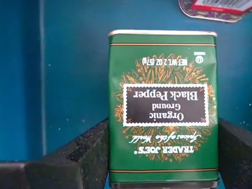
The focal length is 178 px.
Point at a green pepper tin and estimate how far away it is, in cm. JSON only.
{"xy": [162, 101], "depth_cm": 8.6}
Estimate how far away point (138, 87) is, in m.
0.09
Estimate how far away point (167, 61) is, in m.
0.09
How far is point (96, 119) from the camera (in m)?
0.17
